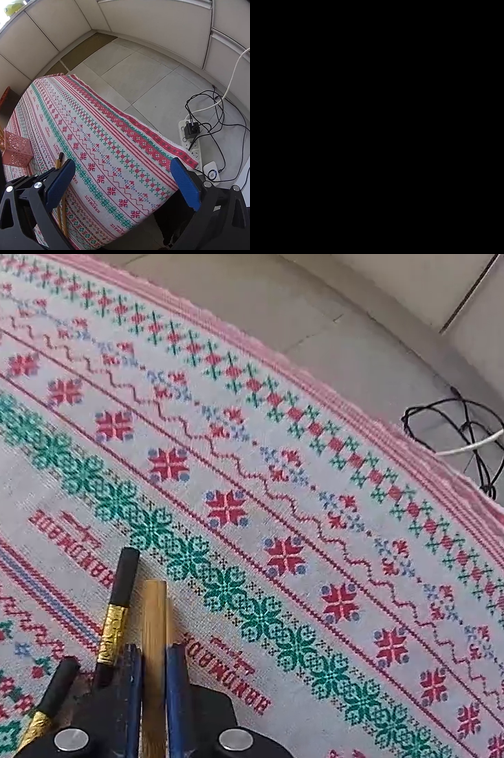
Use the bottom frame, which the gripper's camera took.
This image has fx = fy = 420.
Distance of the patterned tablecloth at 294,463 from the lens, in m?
Roughly 0.178 m from the viewpoint.
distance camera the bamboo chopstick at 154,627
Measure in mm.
The bamboo chopstick at 154,627 sits about 128 mm away.
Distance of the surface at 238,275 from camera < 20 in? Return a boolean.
false
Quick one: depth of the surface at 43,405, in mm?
Around 161 mm.
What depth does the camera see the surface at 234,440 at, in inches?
6.9 in, roughly.
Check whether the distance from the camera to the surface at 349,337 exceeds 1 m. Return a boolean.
false
